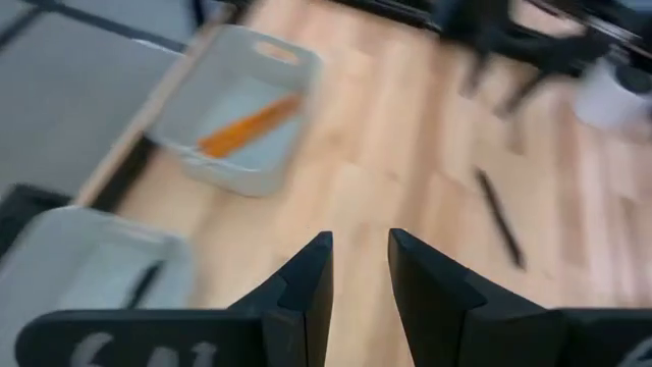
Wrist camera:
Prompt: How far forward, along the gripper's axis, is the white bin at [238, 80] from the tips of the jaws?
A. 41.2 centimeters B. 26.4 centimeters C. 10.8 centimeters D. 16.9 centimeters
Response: A

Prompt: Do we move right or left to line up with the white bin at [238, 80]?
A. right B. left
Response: B

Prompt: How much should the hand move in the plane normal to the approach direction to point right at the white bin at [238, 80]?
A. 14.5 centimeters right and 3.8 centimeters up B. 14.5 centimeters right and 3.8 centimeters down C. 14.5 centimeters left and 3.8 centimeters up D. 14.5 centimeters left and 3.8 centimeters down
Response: C

